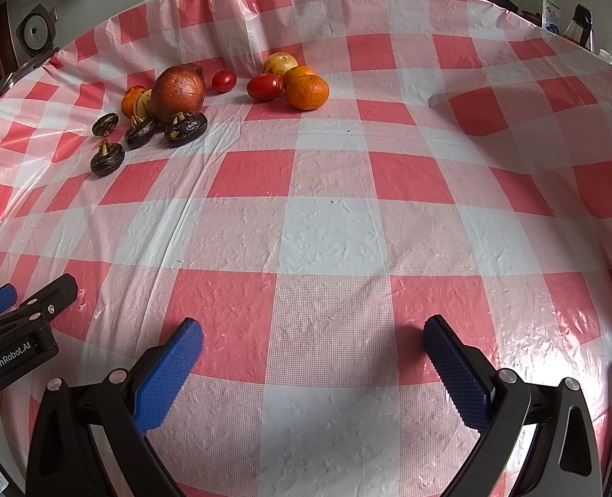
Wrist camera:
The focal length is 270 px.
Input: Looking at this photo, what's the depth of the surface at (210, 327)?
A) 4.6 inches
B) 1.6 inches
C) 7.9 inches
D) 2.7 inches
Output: A) 4.6 inches
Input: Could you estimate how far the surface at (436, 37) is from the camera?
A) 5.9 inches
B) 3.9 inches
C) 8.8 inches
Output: C) 8.8 inches
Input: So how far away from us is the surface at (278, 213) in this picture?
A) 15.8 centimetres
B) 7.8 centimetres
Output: A) 15.8 centimetres
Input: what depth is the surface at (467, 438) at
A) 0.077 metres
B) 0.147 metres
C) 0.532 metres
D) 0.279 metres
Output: A) 0.077 metres
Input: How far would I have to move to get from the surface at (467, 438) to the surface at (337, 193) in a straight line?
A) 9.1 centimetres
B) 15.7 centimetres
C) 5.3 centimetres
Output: B) 15.7 centimetres
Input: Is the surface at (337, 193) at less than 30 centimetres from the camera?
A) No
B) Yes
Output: B) Yes
